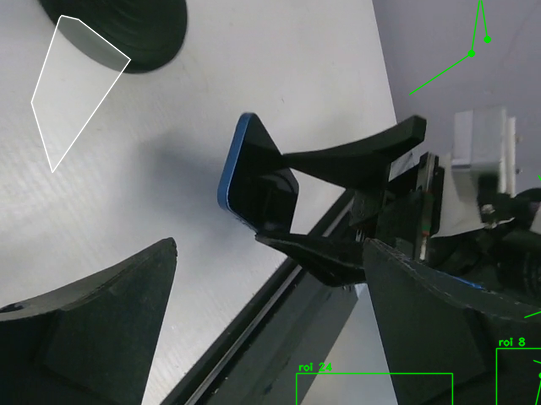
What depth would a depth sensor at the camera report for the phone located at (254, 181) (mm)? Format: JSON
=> {"estimate_mm": 245}
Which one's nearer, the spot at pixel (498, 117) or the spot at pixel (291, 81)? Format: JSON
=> {"estimate": "spot at pixel (498, 117)"}
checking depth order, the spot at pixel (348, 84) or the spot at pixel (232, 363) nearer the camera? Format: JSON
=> {"estimate": "spot at pixel (232, 363)"}
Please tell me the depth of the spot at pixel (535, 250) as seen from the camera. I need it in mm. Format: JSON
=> {"estimate_mm": 219}
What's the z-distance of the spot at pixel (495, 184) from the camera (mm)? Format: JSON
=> {"estimate_mm": 176}
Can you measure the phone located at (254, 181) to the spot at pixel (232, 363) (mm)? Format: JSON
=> {"estimate_mm": 195}
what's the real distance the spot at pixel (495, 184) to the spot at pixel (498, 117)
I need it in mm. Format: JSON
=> {"estimate_mm": 36}
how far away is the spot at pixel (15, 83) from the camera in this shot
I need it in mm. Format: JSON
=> {"estimate_mm": 199}
